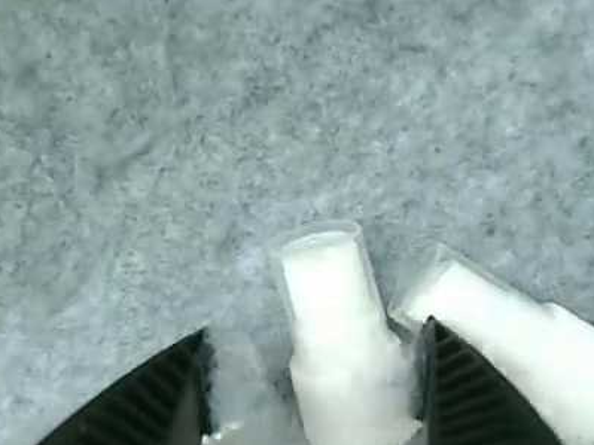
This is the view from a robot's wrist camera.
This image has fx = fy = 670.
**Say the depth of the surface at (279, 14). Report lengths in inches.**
4.7 in

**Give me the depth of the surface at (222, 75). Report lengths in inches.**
4.8 in

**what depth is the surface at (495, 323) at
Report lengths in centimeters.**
12.1 cm

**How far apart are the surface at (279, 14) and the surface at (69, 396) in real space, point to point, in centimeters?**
9.1 cm

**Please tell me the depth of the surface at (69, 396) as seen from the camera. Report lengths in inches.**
5.6 in

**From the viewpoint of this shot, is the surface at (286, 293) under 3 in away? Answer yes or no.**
no

